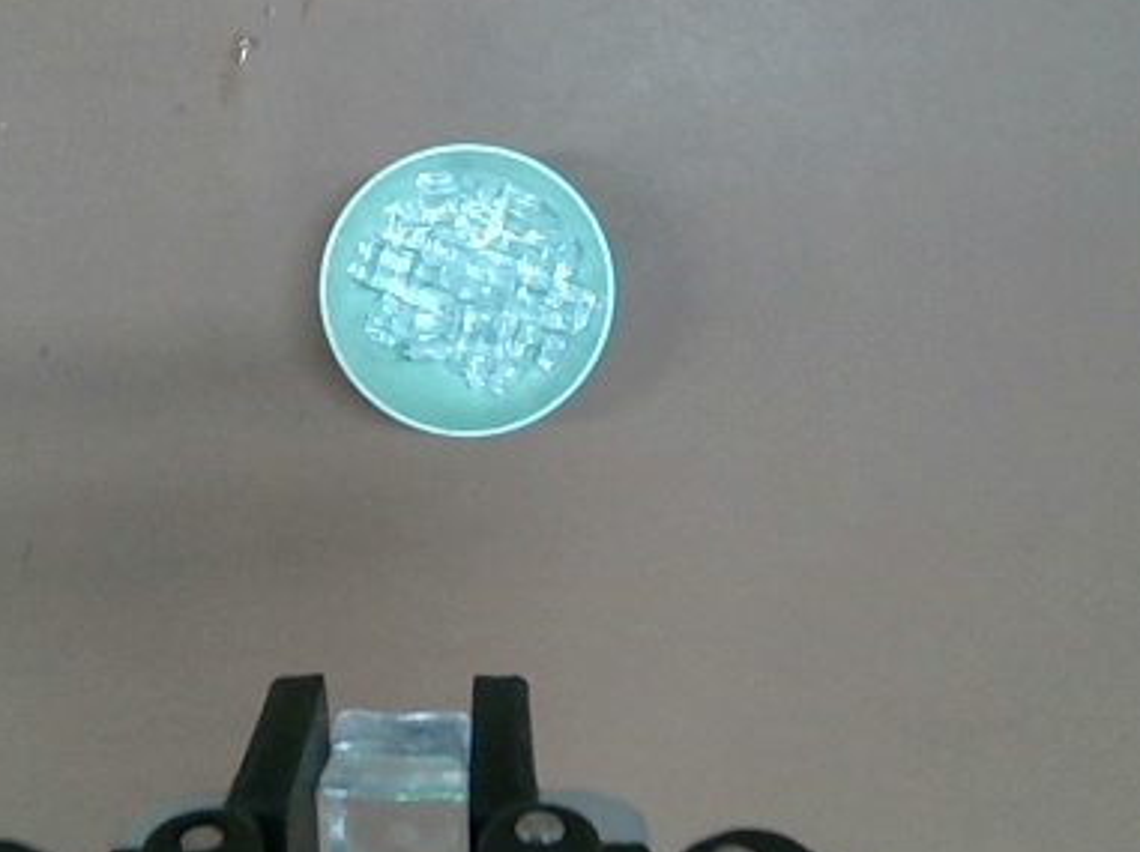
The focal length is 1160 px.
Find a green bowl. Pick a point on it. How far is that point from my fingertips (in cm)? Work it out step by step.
Where the fingertips would meet: pixel (397, 739), depth ≈ 16.4 cm
Green bowl: pixel (423, 396), depth ≈ 55.8 cm
Ahead = object depth - fingertip depth = 55.8 - 16.4 = 39.4 cm
Right of the fingertips ≈ -1.3 cm
Down from the fingertips ≈ -2.3 cm
Total distance = sqrt(ahead^2 + right^2 + down^2) = sqrt(39.4^2 + (-1.3)^2 + (-2.3)^2) = 39.5 cm
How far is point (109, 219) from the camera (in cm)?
57.9
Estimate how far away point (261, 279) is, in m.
0.582
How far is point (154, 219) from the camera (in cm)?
57.9
